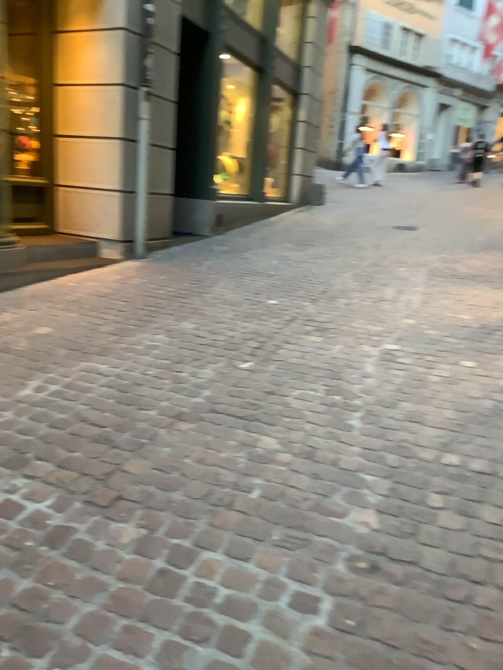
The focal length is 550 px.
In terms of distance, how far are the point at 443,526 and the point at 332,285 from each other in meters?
3.23

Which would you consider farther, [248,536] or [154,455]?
[154,455]

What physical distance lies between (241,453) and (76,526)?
2.31 ft

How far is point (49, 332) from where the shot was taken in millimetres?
3422

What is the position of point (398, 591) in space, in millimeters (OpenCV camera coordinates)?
(415, 742, 1548)

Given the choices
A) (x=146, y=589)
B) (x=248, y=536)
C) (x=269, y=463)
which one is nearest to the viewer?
(x=146, y=589)

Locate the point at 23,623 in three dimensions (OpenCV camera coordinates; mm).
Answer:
(-578, 753, 1405)

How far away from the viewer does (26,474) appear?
2014 mm

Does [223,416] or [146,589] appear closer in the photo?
[146,589]

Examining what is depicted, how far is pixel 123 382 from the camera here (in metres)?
2.80

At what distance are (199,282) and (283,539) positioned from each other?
3.23 meters

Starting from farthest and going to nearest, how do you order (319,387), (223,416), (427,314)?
(427,314), (319,387), (223,416)

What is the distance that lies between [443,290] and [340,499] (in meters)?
3.35

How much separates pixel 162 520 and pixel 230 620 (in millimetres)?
454

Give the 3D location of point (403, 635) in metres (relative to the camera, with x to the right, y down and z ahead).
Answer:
(0.39, 0.79, 1.41)

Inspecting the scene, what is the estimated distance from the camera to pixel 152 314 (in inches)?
152

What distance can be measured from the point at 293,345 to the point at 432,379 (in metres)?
0.86

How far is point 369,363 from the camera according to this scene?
10.5ft

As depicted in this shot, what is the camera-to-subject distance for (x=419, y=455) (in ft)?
7.40

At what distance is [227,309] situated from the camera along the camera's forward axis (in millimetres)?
4086

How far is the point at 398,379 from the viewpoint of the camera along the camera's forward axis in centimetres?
299

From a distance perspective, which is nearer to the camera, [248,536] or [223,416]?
[248,536]

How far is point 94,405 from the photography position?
254 cm
